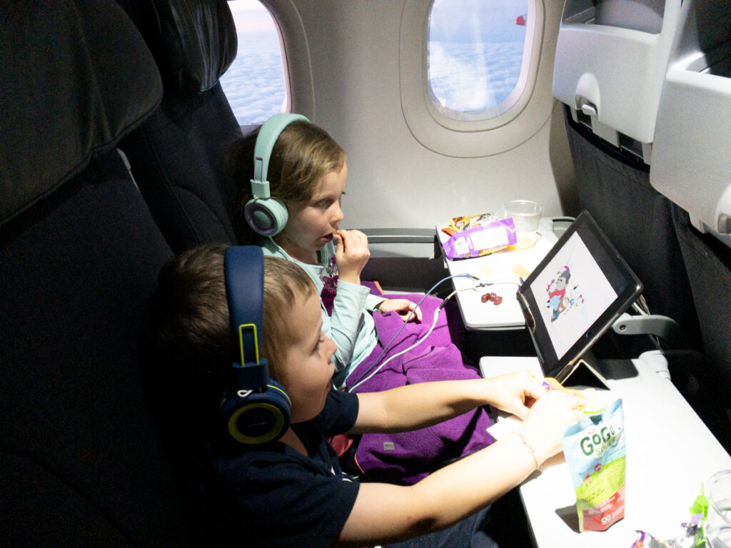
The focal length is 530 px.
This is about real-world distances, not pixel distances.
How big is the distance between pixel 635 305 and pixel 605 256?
33 centimetres

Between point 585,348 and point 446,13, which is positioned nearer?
point 585,348

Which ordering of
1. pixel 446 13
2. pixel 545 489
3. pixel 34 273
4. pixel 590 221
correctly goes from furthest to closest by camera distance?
pixel 446 13
pixel 590 221
pixel 545 489
pixel 34 273

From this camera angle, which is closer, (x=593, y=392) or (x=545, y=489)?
(x=545, y=489)

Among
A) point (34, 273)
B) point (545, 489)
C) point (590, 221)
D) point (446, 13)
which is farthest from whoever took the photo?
point (446, 13)

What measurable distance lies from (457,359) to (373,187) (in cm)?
110

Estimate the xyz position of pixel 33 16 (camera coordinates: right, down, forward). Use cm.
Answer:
(-47, -36, 75)

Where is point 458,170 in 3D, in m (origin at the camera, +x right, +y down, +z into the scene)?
(0.41, -0.45, 2.33)

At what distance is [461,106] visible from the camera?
7.40ft

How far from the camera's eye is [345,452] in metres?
1.30

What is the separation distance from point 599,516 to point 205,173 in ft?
3.98

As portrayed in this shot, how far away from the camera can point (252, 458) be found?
2.49ft

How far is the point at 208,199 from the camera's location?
1.44 meters

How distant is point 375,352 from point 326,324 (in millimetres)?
228

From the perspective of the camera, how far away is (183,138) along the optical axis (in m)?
1.39

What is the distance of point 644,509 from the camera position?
0.83 m

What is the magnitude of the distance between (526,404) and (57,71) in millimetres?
984

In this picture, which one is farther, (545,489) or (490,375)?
(490,375)

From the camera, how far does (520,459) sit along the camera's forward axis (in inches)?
34.7

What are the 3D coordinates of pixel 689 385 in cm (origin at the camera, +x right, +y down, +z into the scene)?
(76, 26, 125)

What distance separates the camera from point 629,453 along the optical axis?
0.94m

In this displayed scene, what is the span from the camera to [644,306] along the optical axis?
137cm

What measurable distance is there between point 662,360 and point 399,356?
0.67 m
